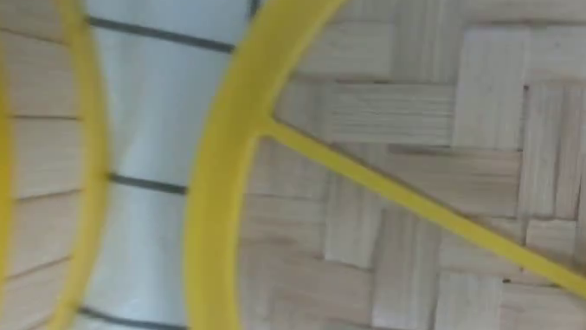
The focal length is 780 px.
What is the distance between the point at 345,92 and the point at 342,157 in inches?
0.71

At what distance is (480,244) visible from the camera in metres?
0.206

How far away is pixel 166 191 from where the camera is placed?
243 millimetres

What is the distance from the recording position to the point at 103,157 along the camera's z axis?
23.6 cm

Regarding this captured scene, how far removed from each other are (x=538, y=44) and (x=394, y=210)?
57mm

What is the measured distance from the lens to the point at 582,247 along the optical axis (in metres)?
0.200

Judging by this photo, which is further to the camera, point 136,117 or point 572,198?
point 136,117

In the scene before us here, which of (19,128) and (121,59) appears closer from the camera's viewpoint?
(19,128)

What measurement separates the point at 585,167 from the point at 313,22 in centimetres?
8.3

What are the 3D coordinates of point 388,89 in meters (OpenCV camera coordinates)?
(0.026, -0.020, 0.214)

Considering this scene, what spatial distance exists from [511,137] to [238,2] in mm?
89

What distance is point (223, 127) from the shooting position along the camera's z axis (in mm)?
229

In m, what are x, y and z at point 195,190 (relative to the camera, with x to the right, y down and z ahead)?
(-0.029, 0.008, 0.233)

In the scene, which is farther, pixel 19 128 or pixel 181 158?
pixel 181 158

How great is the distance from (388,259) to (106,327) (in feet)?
0.313

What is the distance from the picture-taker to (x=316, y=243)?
22.2cm

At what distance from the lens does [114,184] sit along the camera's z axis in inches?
9.57

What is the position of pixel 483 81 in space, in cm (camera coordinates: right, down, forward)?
(5.0, -2.2, 20.5)

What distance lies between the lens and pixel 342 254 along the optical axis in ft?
0.721

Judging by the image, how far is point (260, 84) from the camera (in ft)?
0.741

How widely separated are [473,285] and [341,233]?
0.129 ft
